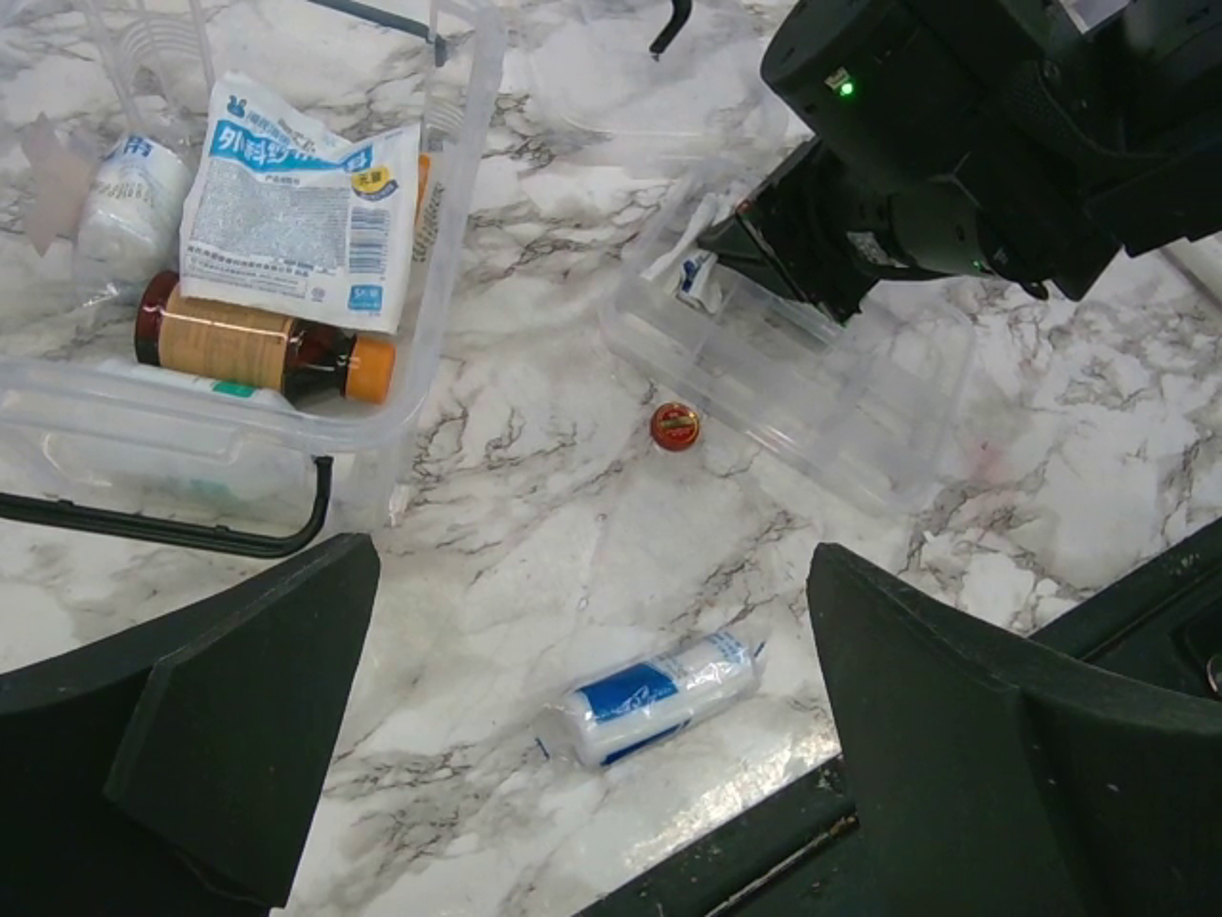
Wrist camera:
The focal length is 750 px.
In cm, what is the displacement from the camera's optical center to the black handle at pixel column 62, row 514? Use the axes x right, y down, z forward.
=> (-17.7, 1.5, 23.6)
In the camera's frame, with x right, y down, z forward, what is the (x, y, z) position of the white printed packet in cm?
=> (-13.5, -10.8, 31.7)
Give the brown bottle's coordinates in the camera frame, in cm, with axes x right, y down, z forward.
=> (-16.0, -5.1, 30.5)
